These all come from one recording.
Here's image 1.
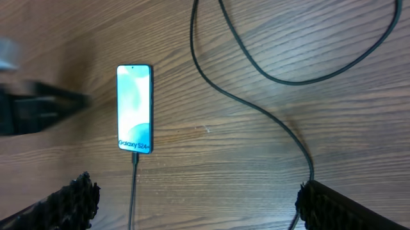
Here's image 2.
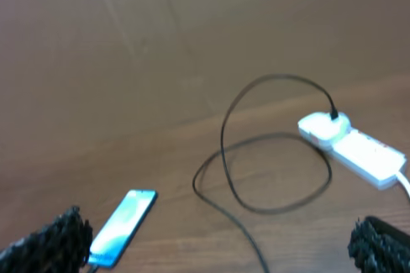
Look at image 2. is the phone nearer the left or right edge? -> left
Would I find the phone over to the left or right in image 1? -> left
